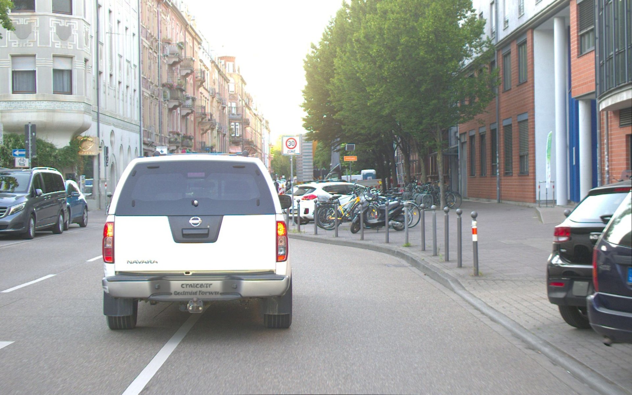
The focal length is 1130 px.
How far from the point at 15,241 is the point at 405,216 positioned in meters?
10.1

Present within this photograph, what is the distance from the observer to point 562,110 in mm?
44488

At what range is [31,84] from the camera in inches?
2022

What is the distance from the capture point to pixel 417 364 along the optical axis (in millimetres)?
9473

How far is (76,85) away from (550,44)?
21772 millimetres

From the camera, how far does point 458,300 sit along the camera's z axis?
1470cm

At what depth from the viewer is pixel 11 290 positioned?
51.9 ft

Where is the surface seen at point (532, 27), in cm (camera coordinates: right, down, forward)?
(876, -661, 4515)

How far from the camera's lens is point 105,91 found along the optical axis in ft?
194

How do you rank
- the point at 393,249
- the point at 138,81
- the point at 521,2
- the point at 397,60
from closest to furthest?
the point at 393,249 < the point at 397,60 < the point at 521,2 < the point at 138,81

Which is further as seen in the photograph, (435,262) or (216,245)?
(435,262)

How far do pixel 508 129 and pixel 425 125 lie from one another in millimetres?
6945

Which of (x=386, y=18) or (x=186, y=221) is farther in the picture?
(x=386, y=18)

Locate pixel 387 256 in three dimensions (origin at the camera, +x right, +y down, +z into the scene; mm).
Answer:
(1536, 1294, 23402)

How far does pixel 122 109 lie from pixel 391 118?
18.7 m

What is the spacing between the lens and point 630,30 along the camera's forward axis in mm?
28724

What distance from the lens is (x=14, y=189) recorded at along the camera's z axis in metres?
29.6

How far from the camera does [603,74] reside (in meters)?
35.0

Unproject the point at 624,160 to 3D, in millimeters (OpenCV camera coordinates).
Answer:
(9004, -966, 32723)

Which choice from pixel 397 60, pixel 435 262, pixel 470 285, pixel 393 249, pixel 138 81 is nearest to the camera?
pixel 470 285

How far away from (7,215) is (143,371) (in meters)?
20.7

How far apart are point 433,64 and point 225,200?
33.3 meters
